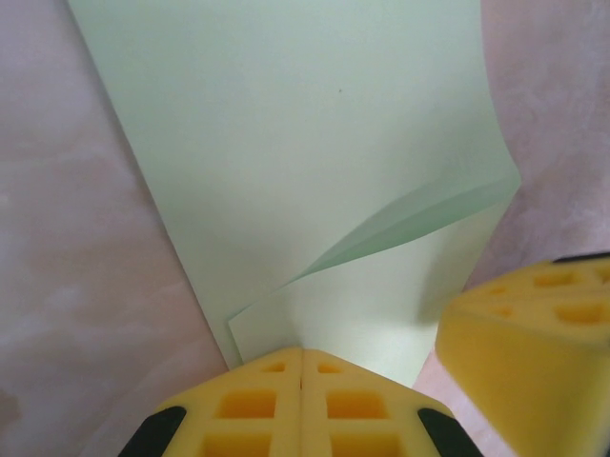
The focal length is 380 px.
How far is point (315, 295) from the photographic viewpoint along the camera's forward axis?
0.306 feet

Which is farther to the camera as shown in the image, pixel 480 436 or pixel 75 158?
pixel 480 436

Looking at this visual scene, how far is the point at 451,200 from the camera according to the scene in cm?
11.0

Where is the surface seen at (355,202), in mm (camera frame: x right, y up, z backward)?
(14, 7, -93)

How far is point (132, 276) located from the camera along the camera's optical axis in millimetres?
72

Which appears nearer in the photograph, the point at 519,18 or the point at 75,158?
the point at 75,158

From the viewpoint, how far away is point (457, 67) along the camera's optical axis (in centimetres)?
10.0

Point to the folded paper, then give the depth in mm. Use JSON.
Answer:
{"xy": [287, 143], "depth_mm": 81}

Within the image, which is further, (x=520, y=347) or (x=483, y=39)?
(x=483, y=39)

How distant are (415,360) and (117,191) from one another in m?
0.10

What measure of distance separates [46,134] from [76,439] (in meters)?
0.06

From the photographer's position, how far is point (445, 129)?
103mm

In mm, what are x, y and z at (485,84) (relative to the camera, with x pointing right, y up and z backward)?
(54, 42, -107)

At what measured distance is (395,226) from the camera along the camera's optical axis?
10.2cm

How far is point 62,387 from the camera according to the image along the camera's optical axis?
70 mm

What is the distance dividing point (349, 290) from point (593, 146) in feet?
0.39

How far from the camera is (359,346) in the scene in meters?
0.10
